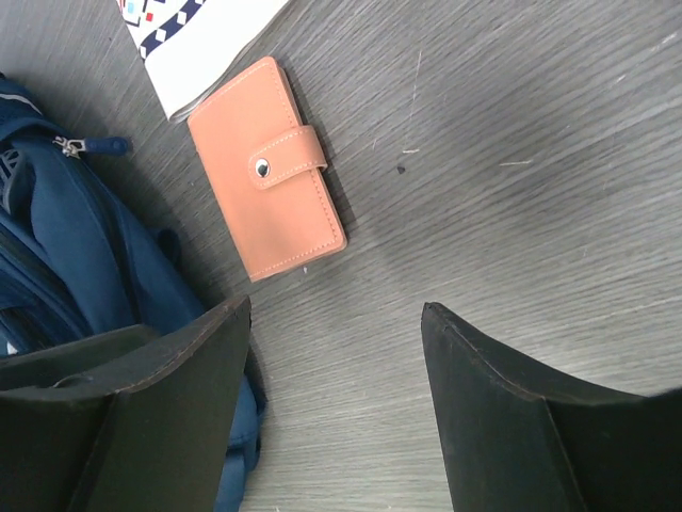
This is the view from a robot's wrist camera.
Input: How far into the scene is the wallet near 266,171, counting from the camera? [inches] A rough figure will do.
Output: 8
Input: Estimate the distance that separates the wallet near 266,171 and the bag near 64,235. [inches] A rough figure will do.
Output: 5
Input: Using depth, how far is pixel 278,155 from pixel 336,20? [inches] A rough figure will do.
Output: 3
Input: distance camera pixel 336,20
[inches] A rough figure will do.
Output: 8
